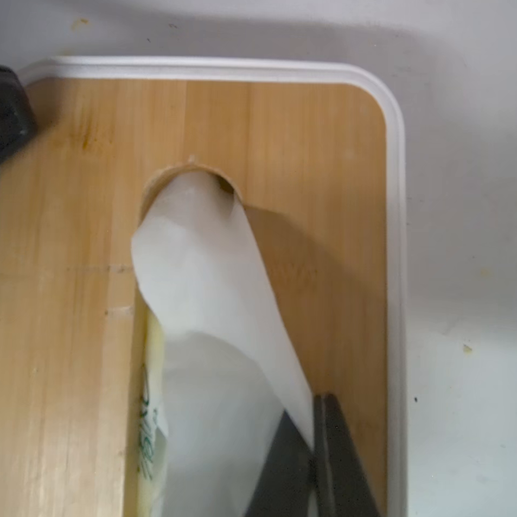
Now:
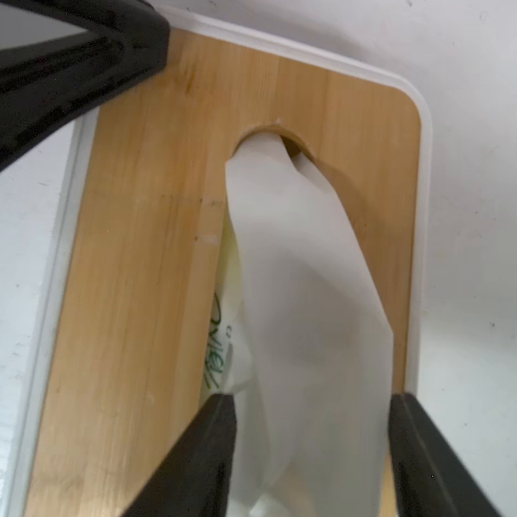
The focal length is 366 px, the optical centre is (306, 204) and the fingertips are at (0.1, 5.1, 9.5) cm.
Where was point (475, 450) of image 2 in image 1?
out of view
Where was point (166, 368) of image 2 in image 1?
[82, 460]
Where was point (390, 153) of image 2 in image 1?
[343, 171]
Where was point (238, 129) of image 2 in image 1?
[144, 179]
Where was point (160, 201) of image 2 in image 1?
[65, 275]
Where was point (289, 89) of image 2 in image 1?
[202, 117]
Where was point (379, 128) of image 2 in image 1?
[325, 141]
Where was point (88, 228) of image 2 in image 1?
out of view
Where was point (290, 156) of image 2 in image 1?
[217, 196]
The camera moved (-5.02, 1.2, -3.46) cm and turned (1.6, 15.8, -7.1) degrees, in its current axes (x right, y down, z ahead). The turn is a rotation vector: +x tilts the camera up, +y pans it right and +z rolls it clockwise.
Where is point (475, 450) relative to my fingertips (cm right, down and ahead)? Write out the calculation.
In image 1: out of view, so can't triangulate
Estimated depth ≈ 20.8 cm
Right of the camera ≈ 9.6 cm
Down from the camera ≈ 13.0 cm
From the fingertips = (right, down, depth) − fingertips = (9.6, 13.0, 20.8) − (0.1, 5.1, 9.5) = (9.5, 7.9, 11.3) cm
Between the fingers? no
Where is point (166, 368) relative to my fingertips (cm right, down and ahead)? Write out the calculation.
In image 1: (82, 460)
Lens distortion: small
Without the rotation = (82, 460) rotated by (-1.6, -15.8, 7.1) degrees = (-143, 504)
Parallax in x = -143 − 166 = -309 px
Pixels from centre = -143 − 306 = -449 px
Depth = (focal length × move right − pixels from centre × move ahead) / parallax = (366 × (-5.02) − (-449) × (-3.46)) / (-309) = (-1837.32 − 1553.54) / (-309) = -3390.86 / (-309) = 11.0 cm
Right of the camera ≈ -4.2 cm
Down from the camera ≈ 4.6 cm
From the fingertips = (right, down, depth) − fingertips = (-4.2, 4.6, 11.0) − (0.1, 5.1, 9.5) = (-4.3, -0.5, 1.5) cm
Between the fingers? no
